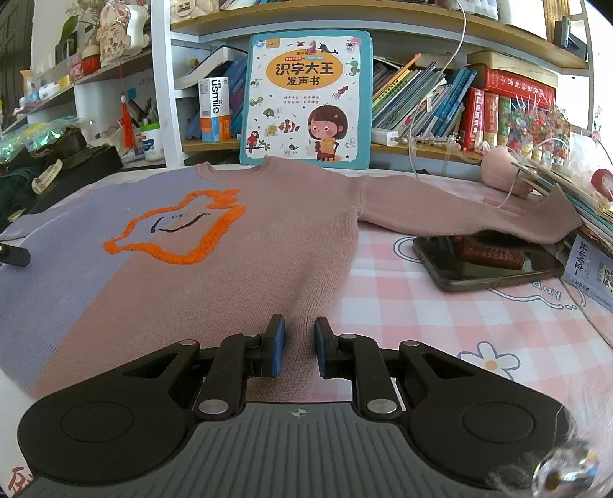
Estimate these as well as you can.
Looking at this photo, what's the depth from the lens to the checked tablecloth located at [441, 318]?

It's about 17.2 cm away.

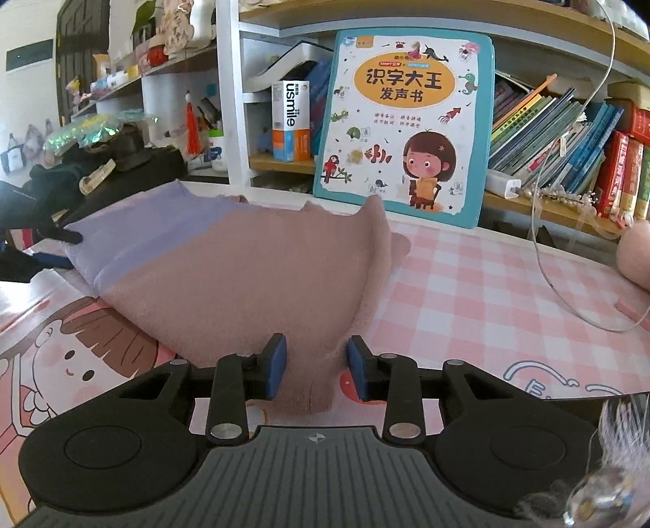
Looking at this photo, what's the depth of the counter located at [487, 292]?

It's about 23.1 cm away.

